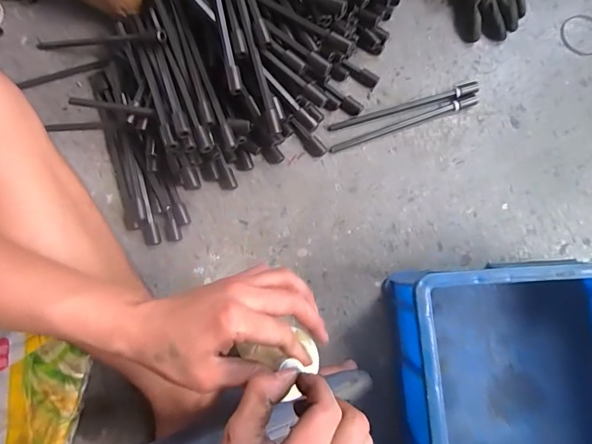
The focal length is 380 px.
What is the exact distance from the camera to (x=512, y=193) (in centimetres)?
56.6

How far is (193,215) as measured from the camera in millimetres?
556

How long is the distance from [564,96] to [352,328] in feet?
1.60

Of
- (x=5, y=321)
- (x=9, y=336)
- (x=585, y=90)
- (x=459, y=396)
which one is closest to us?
(x=5, y=321)

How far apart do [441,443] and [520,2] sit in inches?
25.11

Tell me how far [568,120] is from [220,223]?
0.55m

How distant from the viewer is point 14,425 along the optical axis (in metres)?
0.43

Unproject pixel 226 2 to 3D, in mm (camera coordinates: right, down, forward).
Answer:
(-89, -280, 459)

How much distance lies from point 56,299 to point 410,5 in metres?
0.63

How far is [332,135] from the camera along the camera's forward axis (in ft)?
1.87

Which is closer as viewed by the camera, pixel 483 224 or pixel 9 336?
pixel 9 336

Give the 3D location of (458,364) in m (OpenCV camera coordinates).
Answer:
(0.219, 0.188, 0.537)

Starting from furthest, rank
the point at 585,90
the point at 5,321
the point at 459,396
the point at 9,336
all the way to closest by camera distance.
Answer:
1. the point at 585,90
2. the point at 459,396
3. the point at 9,336
4. the point at 5,321

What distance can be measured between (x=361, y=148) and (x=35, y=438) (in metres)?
0.53

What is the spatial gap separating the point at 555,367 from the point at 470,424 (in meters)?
0.15

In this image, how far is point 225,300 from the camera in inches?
11.62

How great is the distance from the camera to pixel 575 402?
21.64 inches

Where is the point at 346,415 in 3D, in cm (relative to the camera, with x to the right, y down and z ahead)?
(3.3, 12.7, 26.9)

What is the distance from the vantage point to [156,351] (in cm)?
29.0

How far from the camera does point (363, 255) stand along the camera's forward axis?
548 millimetres

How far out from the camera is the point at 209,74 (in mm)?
495

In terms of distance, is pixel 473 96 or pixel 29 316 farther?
pixel 473 96
